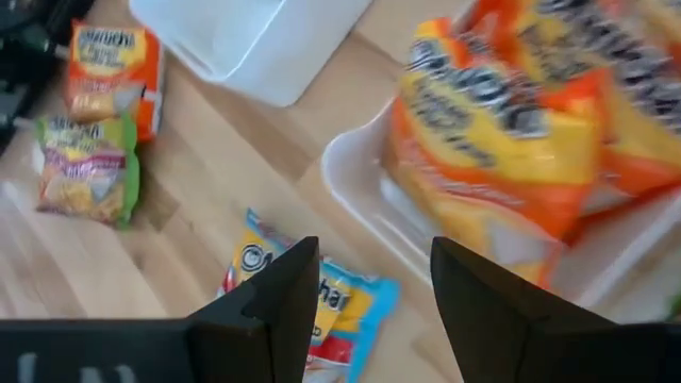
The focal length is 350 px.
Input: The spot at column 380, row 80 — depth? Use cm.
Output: 26.9
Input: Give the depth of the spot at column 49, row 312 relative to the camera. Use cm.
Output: 38.7
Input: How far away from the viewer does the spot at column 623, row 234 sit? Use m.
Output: 0.153
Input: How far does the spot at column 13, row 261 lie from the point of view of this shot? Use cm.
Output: 42.3
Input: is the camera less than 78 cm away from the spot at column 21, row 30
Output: yep
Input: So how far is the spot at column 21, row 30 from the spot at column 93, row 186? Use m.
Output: 0.234
